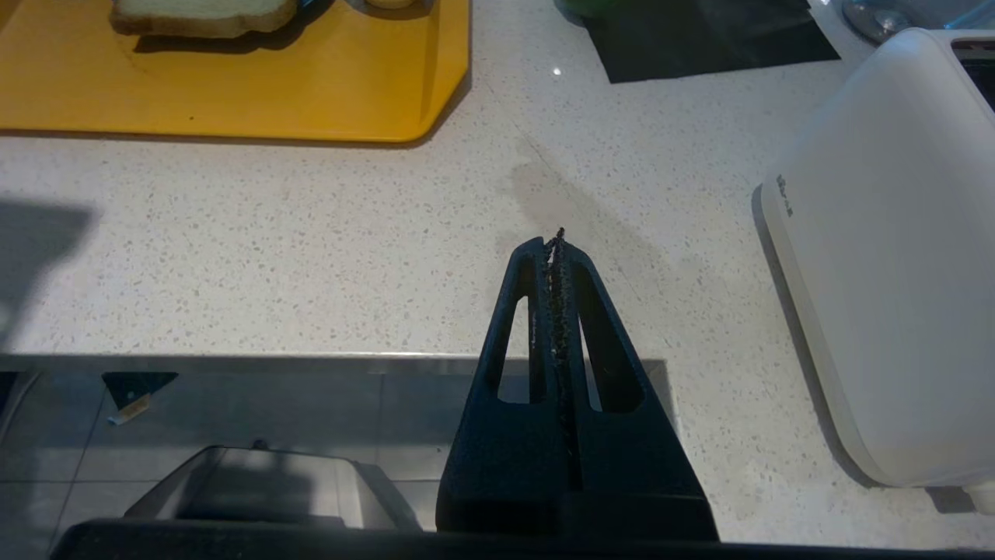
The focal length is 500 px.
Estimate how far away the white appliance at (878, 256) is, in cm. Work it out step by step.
Real span ~ 24.3 cm
Edges: (878, 49), (878, 481)
Span in pixels = 481 - 49 = 432 px
Distance = focal length * real span / span in pixels = 500 * 24.3 / 432 = 28.1 cm
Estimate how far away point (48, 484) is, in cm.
103.2
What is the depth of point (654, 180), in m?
0.410
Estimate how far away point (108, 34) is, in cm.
43.2
